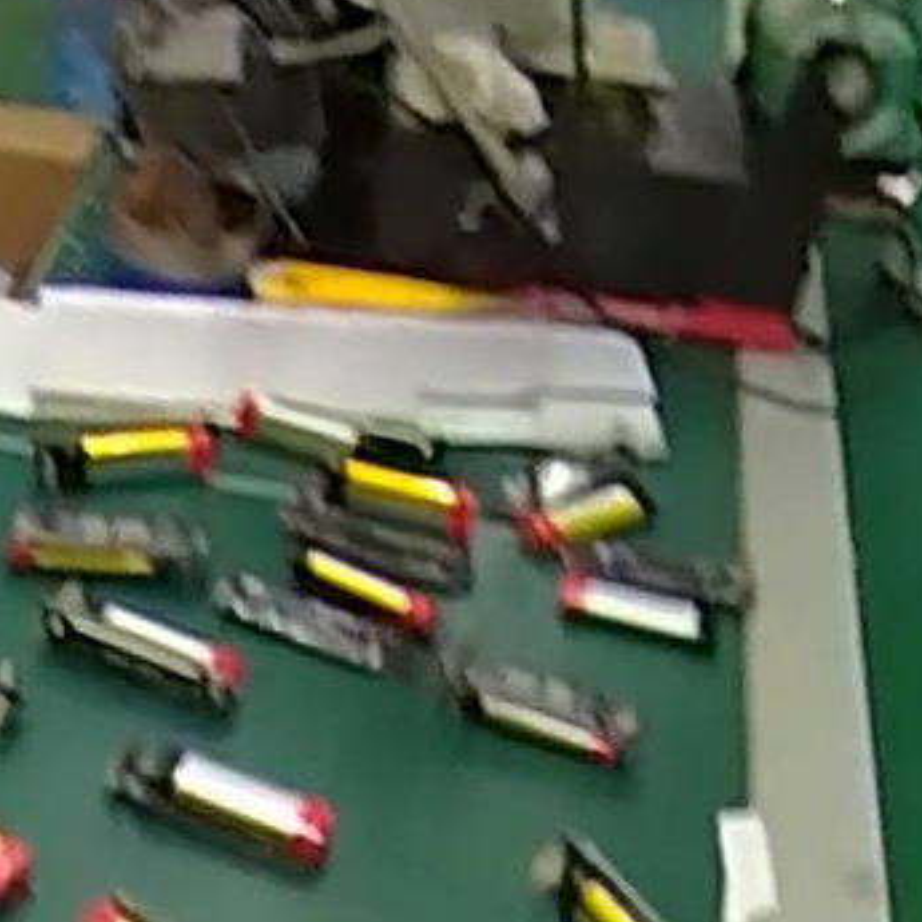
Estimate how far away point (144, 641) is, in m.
0.610
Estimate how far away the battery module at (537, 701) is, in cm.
62.3
